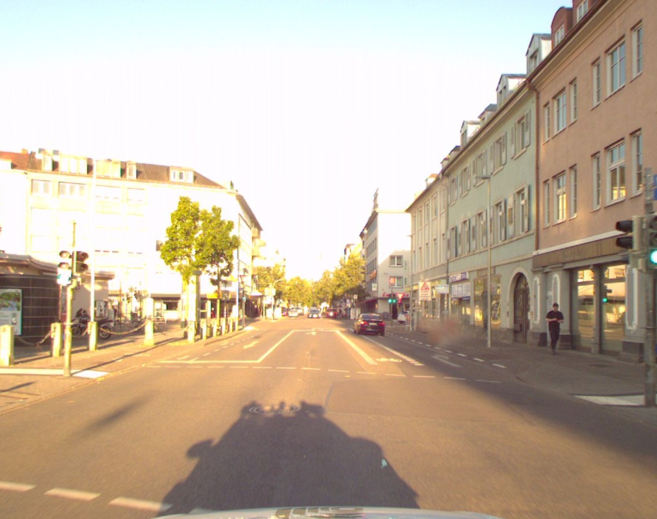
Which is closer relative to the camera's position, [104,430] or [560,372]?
[104,430]

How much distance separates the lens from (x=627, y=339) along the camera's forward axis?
16.2 m

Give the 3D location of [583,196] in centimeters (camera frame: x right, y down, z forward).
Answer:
(885, -209, 1949)

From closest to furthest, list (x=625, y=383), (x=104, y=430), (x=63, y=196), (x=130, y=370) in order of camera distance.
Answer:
(x=104, y=430) < (x=625, y=383) < (x=130, y=370) < (x=63, y=196)

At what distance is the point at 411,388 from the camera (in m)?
10.1

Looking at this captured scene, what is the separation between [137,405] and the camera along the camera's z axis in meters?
8.56

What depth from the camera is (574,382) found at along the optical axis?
11.9 metres

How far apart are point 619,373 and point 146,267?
194 feet

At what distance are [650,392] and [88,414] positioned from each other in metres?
9.96

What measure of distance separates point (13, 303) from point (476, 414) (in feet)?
59.8

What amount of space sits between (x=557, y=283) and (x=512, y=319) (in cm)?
566

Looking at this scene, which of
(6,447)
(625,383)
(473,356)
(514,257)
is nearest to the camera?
(6,447)

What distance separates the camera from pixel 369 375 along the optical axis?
11982mm

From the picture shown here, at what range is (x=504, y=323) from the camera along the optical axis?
27.0m

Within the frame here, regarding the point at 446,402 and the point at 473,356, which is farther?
the point at 473,356

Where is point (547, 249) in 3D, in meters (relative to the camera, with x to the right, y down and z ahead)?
(8.70, -0.33, 22.10)

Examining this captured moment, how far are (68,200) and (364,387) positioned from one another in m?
60.5

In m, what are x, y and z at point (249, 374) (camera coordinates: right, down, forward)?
(-1.87, 2.66, 12.47)

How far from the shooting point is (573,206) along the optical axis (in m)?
20.4

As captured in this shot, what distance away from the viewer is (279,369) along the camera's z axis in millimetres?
13372

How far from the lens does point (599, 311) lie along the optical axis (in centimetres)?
1852

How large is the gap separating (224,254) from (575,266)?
22.3m

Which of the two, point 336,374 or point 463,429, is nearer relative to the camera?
point 463,429
